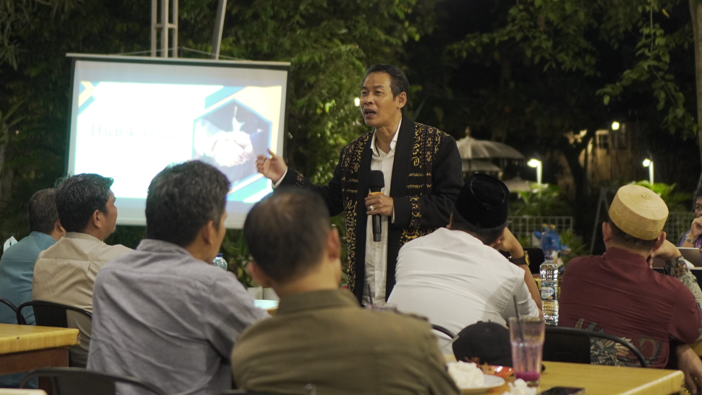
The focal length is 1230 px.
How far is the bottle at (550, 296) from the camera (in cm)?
422.0
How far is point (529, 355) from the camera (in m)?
2.720
